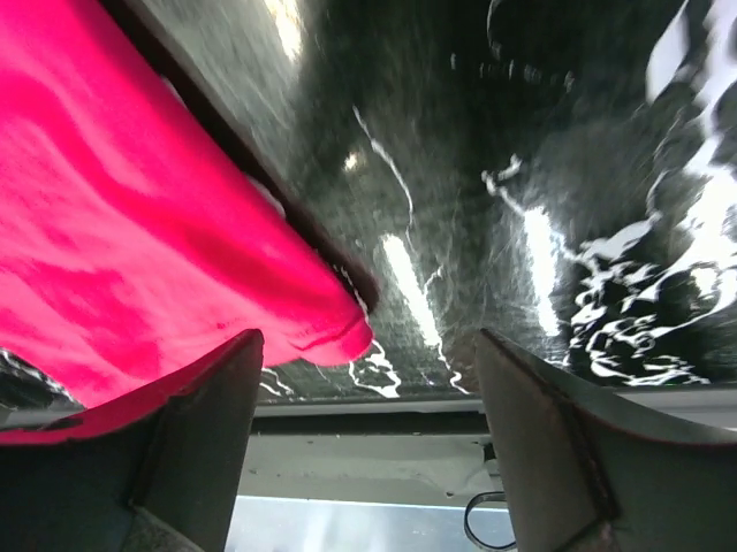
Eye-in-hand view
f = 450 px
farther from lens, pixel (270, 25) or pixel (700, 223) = Pixel (700, 223)
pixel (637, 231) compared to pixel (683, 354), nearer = Pixel (637, 231)
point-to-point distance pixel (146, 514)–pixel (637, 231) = 13.8 centimeters
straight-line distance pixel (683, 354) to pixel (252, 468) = 29.3 centimeters
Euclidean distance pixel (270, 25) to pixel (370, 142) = 3.6 centimeters
